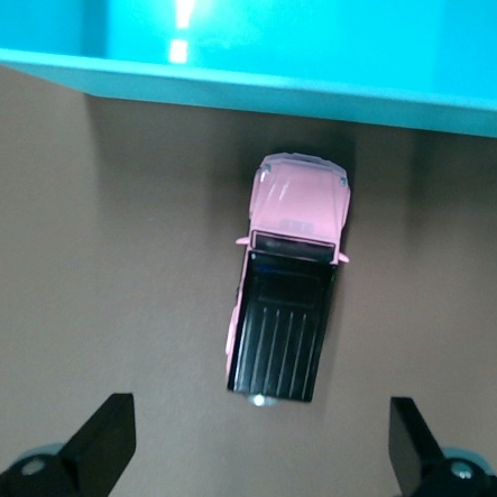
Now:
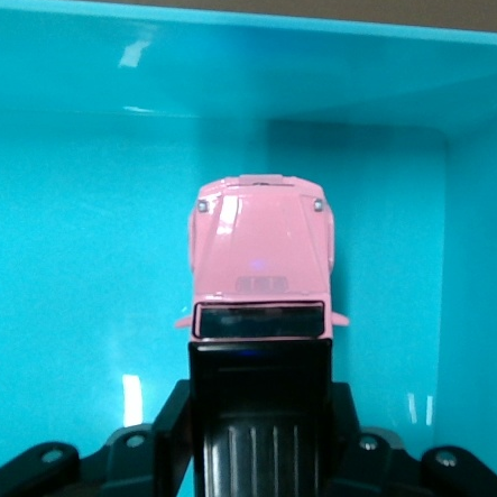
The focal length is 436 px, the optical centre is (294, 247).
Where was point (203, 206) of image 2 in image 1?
moved
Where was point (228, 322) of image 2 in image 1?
moved
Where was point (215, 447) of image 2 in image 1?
moved
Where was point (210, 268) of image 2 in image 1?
moved
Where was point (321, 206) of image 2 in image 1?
moved
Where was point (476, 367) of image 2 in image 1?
out of view
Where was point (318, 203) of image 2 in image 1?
moved
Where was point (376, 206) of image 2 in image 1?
out of view
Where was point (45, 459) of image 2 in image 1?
on the gripper
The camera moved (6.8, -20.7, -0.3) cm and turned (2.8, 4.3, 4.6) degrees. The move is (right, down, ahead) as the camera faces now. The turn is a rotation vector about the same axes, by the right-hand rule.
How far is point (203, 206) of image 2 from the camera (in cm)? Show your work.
Match in image 1: it moved, so can't triangulate
Estimated depth: about 15.0 cm
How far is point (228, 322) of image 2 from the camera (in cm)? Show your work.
Match in image 1: it moved, so can't triangulate
Estimated depth: about 13.8 cm
